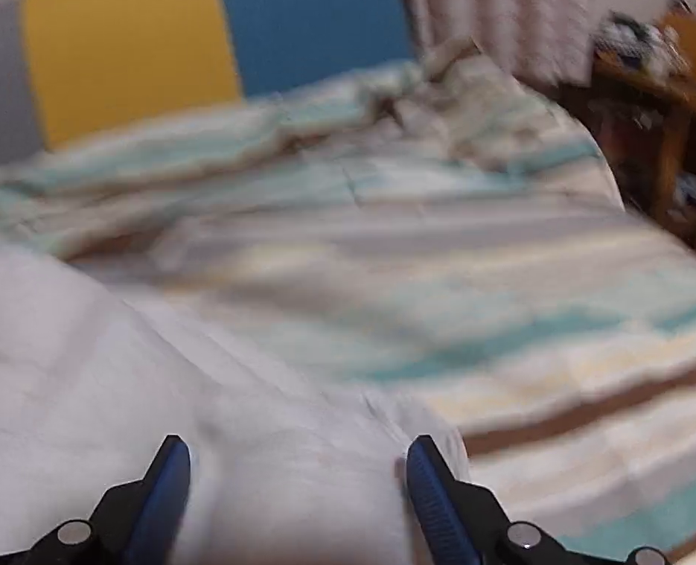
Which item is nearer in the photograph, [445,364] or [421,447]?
[421,447]

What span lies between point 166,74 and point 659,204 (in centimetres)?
126.2

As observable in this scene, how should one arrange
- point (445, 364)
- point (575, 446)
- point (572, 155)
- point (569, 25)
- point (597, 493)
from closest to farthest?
point (597, 493) < point (575, 446) < point (445, 364) < point (572, 155) < point (569, 25)

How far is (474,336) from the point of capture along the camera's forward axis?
0.781ft

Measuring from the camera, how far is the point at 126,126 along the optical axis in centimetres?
74.4

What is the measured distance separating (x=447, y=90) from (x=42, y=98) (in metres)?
0.721

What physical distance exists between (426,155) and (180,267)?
0.452 meters

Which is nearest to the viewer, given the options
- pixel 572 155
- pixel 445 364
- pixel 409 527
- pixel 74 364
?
pixel 409 527

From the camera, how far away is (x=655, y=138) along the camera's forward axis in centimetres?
109.2

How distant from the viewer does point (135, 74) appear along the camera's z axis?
718 mm

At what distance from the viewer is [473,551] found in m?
0.071

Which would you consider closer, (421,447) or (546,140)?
(421,447)

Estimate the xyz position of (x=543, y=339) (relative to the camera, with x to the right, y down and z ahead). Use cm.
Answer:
(10.6, 2.8, 23.2)

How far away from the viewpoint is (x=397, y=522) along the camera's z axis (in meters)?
0.104

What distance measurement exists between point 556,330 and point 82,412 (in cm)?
22.8

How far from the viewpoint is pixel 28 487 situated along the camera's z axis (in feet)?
0.299

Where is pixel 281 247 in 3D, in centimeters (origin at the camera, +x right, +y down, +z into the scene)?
(-4.1, -2.2, 28.4)

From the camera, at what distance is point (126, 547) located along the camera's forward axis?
0.213 ft

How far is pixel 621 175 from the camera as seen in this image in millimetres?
1247

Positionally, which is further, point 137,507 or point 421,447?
point 421,447

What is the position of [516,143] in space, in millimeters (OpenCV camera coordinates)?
(248, -206, 626)

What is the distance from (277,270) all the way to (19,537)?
0.686ft

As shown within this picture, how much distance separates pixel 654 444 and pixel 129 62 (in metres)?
0.895
